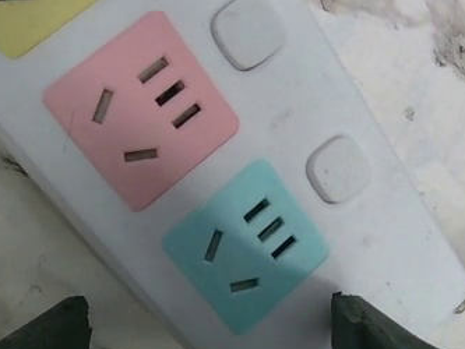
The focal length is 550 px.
**Which way should I slide the crop box to centre the socket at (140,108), left or right?**
left

**In pixel coordinates where y counts downward from the top row, which of the socket or the teal outlet has the larger y value?**
the teal outlet

**Which side of the socket would you tap to send it toward the middle of the picture, left or right?**
left

**Reading the photo row by row from the top, which of the teal outlet or the socket would you reach first?**
the socket

